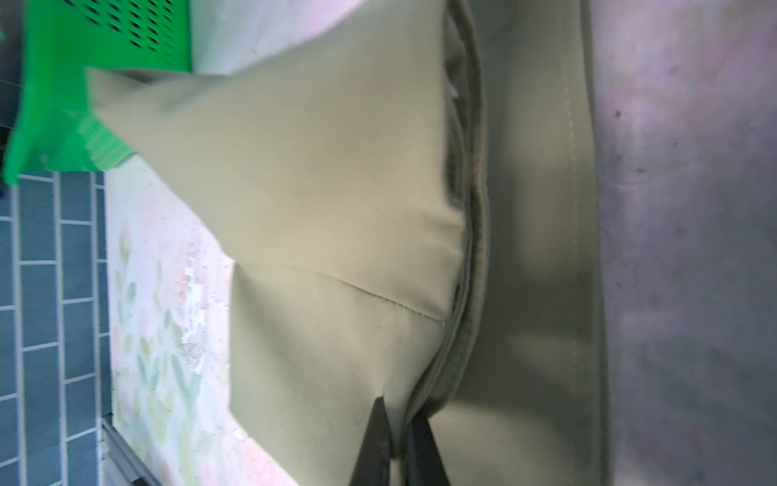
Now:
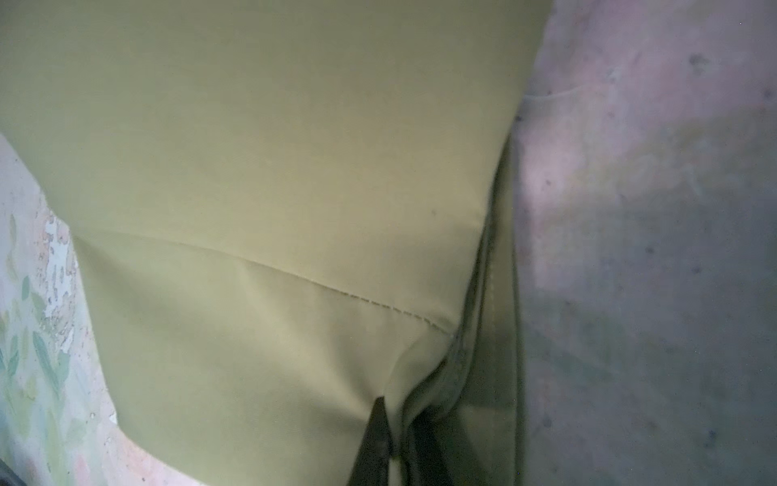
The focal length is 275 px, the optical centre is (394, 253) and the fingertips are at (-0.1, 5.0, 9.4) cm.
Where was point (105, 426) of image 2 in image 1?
[229, 439]
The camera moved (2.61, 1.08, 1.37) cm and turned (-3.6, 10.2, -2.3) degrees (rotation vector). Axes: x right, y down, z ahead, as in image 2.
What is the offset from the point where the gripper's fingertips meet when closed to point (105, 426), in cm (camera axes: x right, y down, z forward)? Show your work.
Same point in image 1: (229, 439)
Lens distortion: small
With the camera's turn undone = (229, 439) rotated by (3.6, -10.2, 2.3) degrees = (155, 430)
Disparity in x = 155 - 105 = 50 px
Pixels from centre = 155 - 394 = -239 px
Depth = (focal length * move right - pixels from centre * move ahead) / disparity = (275 * 2.61 - (-239) * 1.37) / 50 = (717.75 - (-327.43)) / 50 = 1045.18 / 50 = 20.9 cm
Right of the camera: about -22.2 cm
Down from the camera: about 12.3 cm
From the fingertips = (right, down, depth) - fingertips = (-22.2, 12.3, 20.9) - (-0.1, 5.0, 9.4) = (-22.1, 7.3, 11.5) cm
Would closing now pinch that exact spot? no
